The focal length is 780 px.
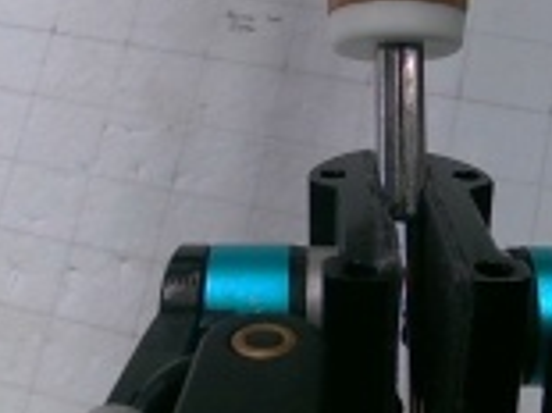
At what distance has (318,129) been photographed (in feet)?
0.679

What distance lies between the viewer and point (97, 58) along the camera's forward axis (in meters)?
0.223

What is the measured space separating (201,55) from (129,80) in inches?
0.84

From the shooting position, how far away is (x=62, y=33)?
0.227 m

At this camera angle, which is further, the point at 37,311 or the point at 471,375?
the point at 37,311

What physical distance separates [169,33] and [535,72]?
0.335 feet

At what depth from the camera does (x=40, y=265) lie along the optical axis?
0.700 ft

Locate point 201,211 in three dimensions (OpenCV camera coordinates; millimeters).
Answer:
(-20, 1, 208)

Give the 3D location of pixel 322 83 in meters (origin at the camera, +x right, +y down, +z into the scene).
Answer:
(0.013, -0.034, 0.209)

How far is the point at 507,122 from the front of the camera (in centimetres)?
19.8

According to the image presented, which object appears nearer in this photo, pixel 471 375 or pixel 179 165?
pixel 471 375

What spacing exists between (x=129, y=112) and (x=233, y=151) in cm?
3.2

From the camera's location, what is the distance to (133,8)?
224 millimetres

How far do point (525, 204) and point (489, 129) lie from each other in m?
0.022

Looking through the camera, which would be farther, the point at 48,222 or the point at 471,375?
the point at 48,222

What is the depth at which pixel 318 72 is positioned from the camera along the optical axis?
8.28 inches

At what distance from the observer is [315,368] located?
0.218 ft
